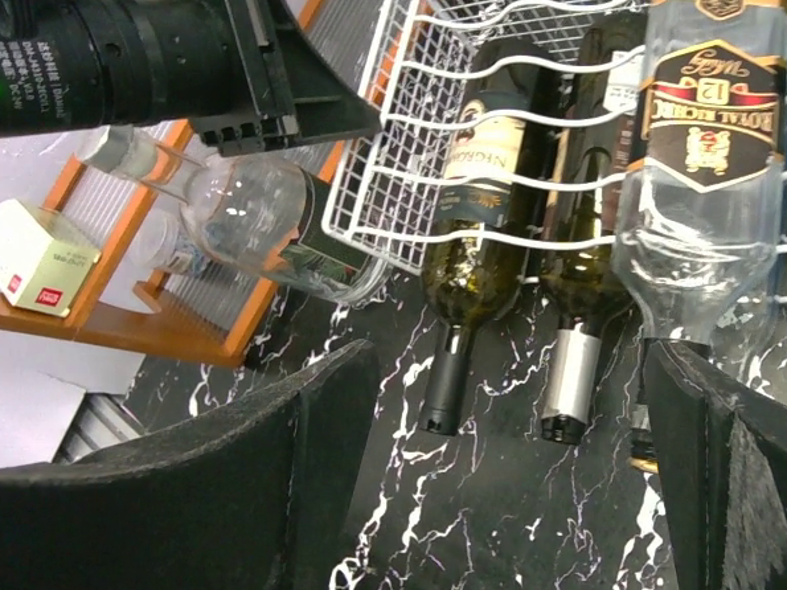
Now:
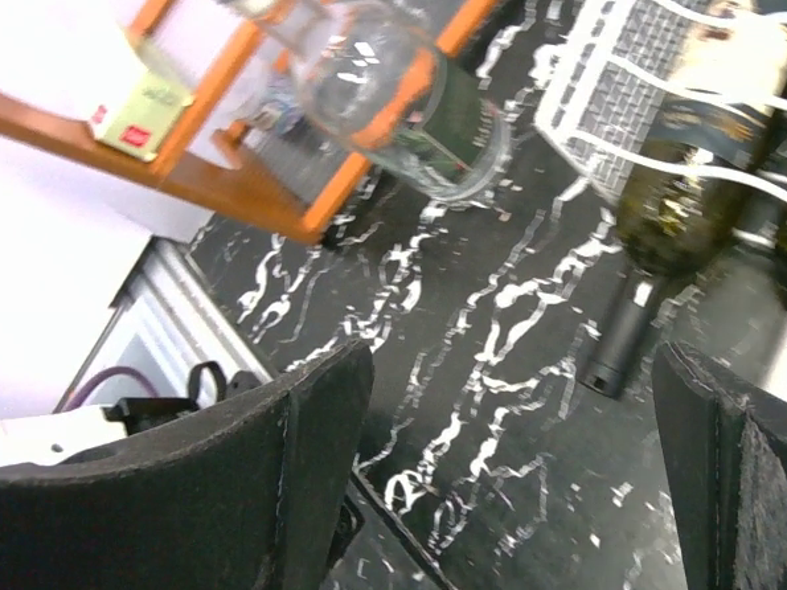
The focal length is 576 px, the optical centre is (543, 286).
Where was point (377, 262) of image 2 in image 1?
[296, 370]
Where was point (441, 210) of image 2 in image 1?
[345, 312]
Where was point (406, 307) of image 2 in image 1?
hidden
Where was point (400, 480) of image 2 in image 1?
[340, 569]
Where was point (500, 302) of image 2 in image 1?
[407, 381]
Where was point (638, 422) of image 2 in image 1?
[537, 459]
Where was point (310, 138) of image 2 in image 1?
[223, 273]
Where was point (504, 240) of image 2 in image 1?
[402, 326]
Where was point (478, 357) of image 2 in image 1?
[395, 435]
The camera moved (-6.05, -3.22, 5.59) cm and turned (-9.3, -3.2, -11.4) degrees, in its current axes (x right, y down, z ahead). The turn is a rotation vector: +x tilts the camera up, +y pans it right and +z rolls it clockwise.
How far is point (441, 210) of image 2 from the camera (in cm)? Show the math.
Same point in image 1: (345, 312)
Lens distortion: small
Without the rotation = (345, 312) rotated by (9.3, 3.2, 11.4) degrees = (386, 183)
Parallax in x = 386 − 441 = -55 px
Pixels from centre = 386 − 543 = -157 px
Depth = (focal length × move right − pixels from centre × move ahead) ÷ parallax = (576 × (-6.05) − (-157) × 5.59) ÷ (-55) = (-3484.8 − (-877.63)) ÷ (-55) = -2607.17 ÷ (-55) = 47.4 cm
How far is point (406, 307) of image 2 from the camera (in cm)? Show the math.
Same point in image 1: hidden, so can't triangulate
Depth ≈ 47.0 cm
